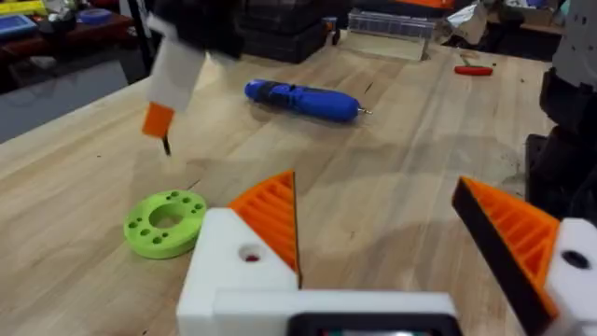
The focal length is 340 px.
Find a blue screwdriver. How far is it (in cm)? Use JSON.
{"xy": [326, 104], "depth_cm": 54.8}
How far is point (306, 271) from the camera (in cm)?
34.1
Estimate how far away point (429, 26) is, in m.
0.740
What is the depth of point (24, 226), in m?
0.384
